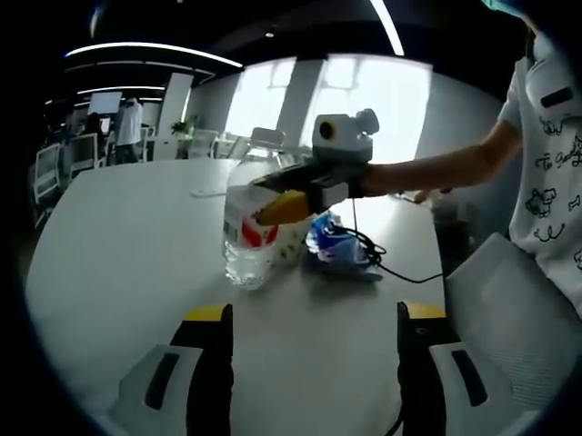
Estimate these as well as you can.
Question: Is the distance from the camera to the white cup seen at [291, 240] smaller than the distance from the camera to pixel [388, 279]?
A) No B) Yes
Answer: B) Yes

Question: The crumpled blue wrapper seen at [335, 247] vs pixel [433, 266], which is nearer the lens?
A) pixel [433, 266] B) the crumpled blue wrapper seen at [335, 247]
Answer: B) the crumpled blue wrapper seen at [335, 247]

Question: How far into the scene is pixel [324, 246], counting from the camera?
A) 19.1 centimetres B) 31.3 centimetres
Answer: B) 31.3 centimetres

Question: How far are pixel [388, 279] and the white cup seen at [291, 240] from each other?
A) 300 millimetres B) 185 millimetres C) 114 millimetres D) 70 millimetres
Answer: B) 185 millimetres

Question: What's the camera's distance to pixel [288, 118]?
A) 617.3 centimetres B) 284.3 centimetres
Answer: B) 284.3 centimetres

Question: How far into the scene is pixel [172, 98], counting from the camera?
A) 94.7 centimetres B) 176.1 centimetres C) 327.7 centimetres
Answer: C) 327.7 centimetres

